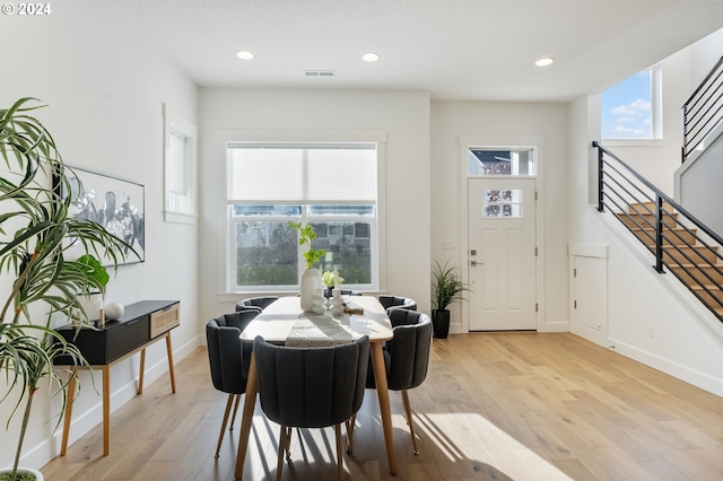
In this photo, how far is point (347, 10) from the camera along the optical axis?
9.82 ft

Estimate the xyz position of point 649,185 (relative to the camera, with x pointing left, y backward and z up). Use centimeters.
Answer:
(-291, -391, 55)

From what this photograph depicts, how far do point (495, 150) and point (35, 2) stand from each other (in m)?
4.75

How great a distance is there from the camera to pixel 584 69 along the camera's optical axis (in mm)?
4094

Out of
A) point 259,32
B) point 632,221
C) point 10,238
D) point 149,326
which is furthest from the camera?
point 632,221

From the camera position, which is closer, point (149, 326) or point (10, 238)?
point (10, 238)

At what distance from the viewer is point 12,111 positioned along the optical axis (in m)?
1.15

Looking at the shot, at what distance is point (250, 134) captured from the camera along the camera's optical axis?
4.57m

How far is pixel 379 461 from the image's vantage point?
2.19 meters

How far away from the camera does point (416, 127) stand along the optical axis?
4.65 meters

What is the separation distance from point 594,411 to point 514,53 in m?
3.19

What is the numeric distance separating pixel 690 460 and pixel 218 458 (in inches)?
106

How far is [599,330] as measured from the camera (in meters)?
4.49

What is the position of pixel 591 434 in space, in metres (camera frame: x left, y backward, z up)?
(-1.47, -2.48, -1.24)

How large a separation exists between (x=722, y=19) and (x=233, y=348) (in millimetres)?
4455

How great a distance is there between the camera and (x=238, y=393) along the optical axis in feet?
7.16

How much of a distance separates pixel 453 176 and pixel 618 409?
10.3 ft

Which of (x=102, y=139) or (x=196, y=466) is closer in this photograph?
(x=196, y=466)

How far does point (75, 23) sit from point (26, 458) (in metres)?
2.60

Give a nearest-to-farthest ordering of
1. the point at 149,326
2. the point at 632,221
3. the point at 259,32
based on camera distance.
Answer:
the point at 149,326, the point at 259,32, the point at 632,221

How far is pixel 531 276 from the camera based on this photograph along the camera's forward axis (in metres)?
5.11

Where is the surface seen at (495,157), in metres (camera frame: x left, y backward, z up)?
(-1.81, -5.21, 1.12)

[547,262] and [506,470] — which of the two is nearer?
[506,470]
